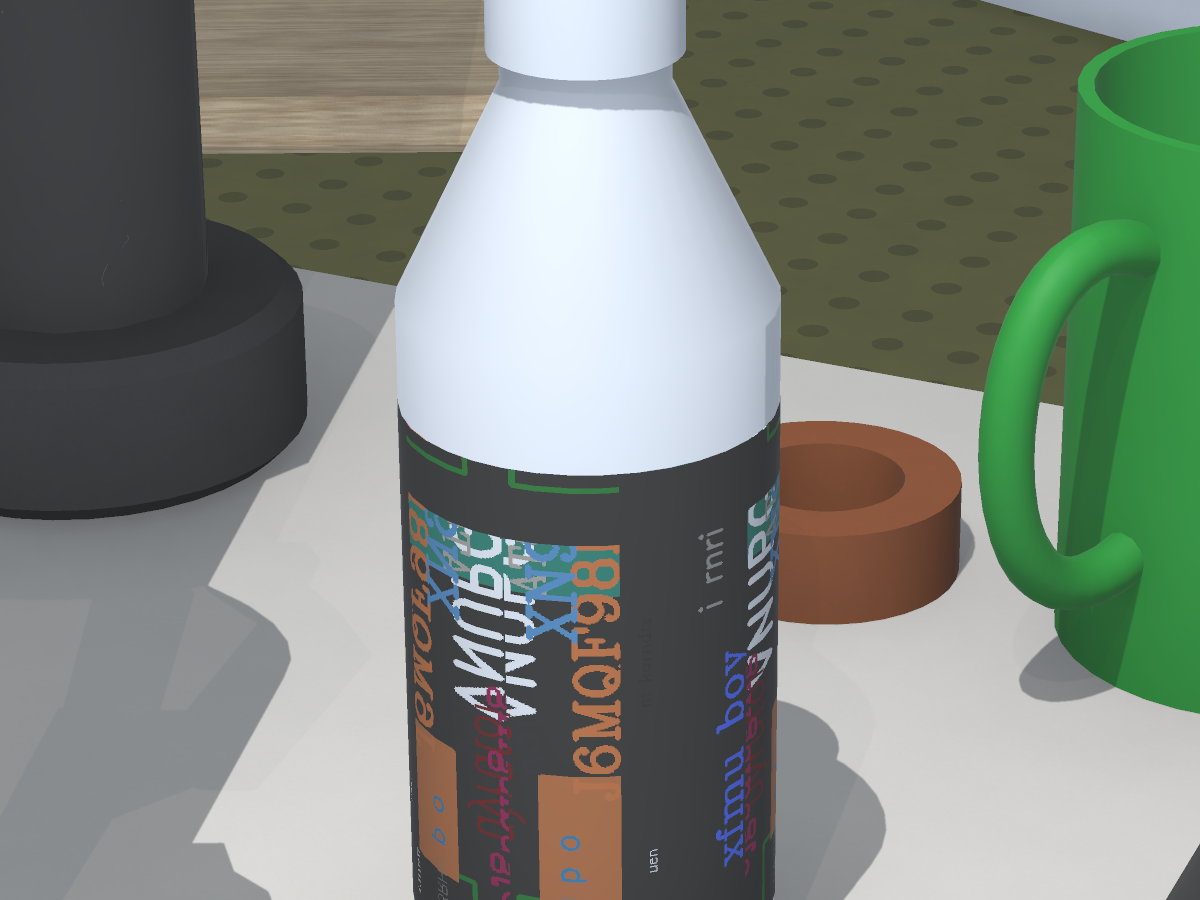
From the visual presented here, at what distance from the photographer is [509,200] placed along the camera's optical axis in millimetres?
576

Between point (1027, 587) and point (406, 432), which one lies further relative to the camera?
point (1027, 587)

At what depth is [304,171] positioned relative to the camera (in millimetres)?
3174

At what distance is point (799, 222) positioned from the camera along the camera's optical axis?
10.045ft

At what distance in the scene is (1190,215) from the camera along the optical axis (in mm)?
689

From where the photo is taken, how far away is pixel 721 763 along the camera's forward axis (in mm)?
609

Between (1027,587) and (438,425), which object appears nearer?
(438,425)

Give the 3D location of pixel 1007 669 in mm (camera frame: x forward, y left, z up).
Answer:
(743, -77, -42)

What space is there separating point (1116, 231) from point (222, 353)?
0.204 m

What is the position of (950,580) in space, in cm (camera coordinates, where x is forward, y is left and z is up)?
(77.4, -6.9, -2.6)

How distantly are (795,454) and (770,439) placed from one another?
0.636ft

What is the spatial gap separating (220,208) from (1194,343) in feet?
8.014

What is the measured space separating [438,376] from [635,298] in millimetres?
33

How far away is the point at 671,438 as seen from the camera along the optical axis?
580mm

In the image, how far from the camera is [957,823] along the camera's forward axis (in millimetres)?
690

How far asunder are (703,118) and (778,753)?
8.499 ft

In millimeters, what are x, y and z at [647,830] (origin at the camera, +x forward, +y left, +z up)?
(606, -7, -59)

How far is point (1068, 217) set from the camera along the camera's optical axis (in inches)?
120.74

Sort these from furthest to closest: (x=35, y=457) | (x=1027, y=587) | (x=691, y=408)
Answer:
(x=35, y=457)
(x=1027, y=587)
(x=691, y=408)

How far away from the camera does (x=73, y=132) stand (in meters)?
0.789

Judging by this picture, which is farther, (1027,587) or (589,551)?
(1027,587)

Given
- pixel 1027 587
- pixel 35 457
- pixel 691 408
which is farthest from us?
pixel 35 457

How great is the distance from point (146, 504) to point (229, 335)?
0.127ft
